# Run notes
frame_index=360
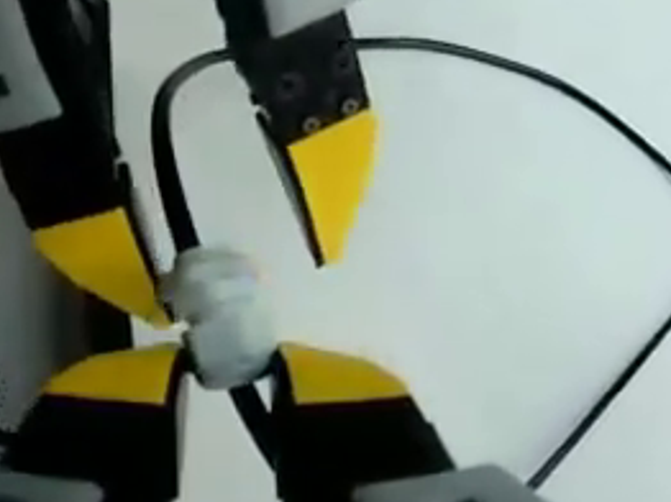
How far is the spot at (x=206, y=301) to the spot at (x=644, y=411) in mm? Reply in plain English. My estimate is 270 millimeters.
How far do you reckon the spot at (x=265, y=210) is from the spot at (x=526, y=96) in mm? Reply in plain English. That's roughly 194 millimeters.
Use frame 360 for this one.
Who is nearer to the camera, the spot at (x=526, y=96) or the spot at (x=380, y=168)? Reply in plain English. The spot at (x=380, y=168) is closer to the camera.
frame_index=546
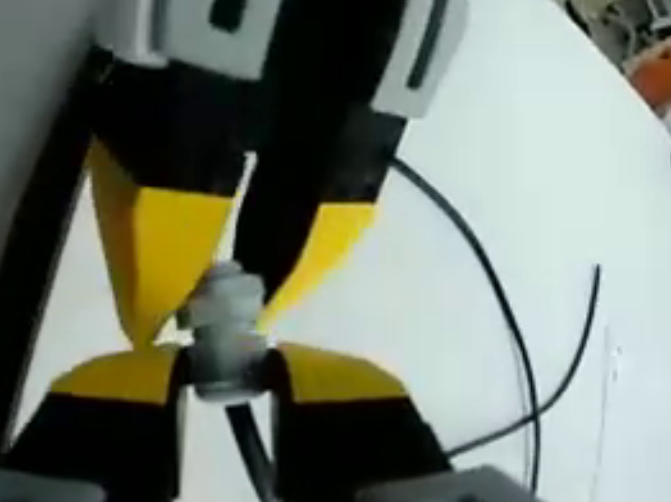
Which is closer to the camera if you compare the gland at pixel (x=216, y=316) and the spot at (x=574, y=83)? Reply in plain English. That's the gland at pixel (x=216, y=316).
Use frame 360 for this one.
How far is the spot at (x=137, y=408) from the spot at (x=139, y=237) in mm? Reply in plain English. 41 millimeters or so.
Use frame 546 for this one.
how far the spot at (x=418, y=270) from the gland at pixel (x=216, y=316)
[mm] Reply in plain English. roughly 269 millimeters
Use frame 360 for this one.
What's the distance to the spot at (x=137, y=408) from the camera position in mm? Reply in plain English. Somewhere near 84 millimeters.
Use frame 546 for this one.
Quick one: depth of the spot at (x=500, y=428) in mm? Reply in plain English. It's 411 millimeters away.
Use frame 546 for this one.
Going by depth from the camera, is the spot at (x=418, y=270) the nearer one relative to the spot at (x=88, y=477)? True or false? False
